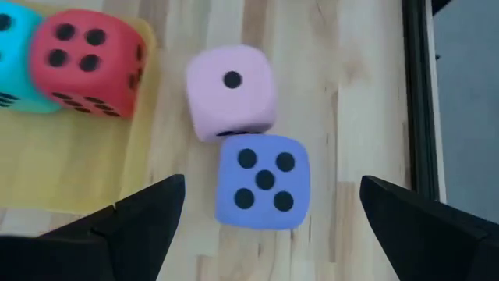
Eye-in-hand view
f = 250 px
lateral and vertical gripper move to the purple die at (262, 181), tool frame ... 1 mm left and 51 mm down
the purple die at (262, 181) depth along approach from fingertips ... 92 mm
